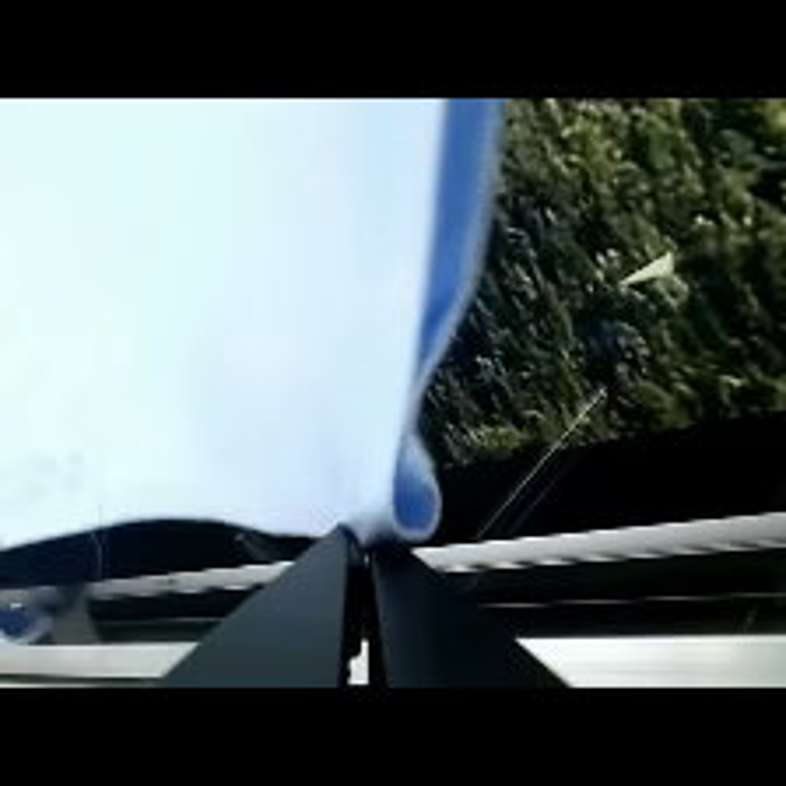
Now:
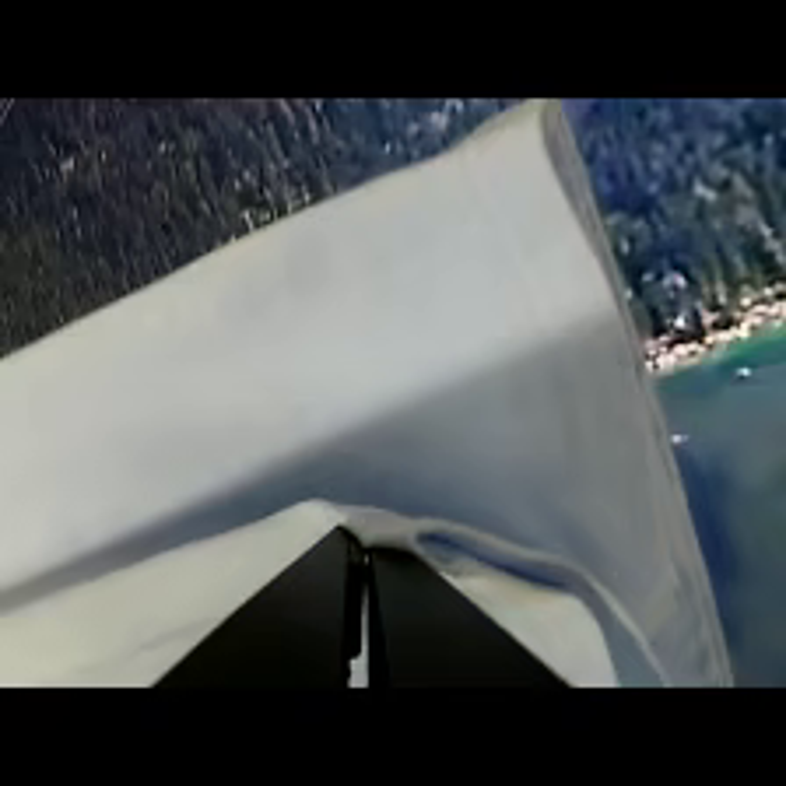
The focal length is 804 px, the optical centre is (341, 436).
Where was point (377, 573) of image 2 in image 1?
on the gripper
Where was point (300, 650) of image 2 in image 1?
on the gripper
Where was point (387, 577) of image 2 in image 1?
on the gripper
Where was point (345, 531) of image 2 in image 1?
on the gripper
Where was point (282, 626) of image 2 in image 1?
on the gripper
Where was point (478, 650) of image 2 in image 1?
on the gripper
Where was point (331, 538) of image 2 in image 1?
on the gripper
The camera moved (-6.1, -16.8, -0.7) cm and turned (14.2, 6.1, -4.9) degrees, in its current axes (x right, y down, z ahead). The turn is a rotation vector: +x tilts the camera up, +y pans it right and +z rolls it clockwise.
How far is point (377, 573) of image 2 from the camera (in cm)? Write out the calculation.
Same point in image 1: it moves with the camera, so can't triangulate
Depth ≈ 13.7 cm
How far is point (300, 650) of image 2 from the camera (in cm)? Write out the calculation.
Same point in image 1: it moves with the camera, so can't triangulate
Depth ≈ 10.7 cm
